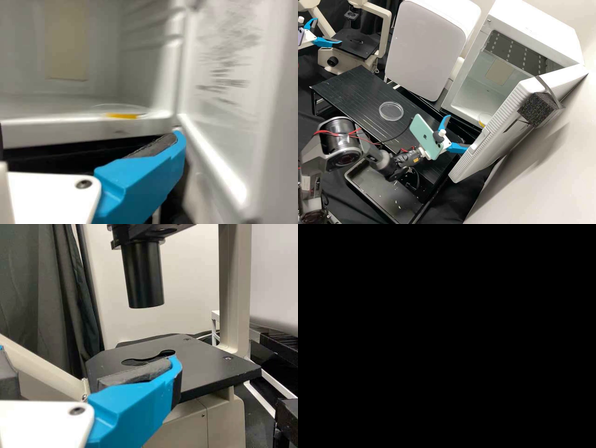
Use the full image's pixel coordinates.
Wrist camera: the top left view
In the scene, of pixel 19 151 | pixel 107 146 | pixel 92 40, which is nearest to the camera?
pixel 19 151

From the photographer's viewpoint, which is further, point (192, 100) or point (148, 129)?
point (148, 129)

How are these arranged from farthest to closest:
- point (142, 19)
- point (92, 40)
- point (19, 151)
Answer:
point (92, 40) → point (142, 19) → point (19, 151)

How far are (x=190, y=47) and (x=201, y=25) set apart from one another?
47 mm

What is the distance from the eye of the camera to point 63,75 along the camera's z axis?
1.704ft

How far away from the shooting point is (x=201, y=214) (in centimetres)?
34.8

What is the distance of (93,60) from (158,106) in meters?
0.247

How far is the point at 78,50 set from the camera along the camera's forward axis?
0.524m

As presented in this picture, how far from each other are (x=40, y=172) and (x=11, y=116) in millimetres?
80

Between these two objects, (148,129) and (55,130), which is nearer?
(55,130)

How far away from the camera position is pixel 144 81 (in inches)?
18.03

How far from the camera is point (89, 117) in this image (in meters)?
0.302

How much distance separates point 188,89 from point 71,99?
0.952 ft

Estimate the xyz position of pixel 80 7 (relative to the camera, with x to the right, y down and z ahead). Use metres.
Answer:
(-0.163, -0.248, 0.506)

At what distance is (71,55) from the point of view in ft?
1.700

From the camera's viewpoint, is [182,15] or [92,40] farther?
[92,40]

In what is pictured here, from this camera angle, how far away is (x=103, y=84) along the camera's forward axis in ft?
1.868

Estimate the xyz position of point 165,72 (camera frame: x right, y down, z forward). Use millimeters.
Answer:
(30, -71, 390)

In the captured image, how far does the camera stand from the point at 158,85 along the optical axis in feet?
1.349

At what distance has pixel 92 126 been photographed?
303 millimetres

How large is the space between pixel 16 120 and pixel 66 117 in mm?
58

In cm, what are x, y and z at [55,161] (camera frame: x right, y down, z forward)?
(-12.6, 6.7, 28.5)

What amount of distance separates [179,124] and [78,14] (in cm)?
36.4
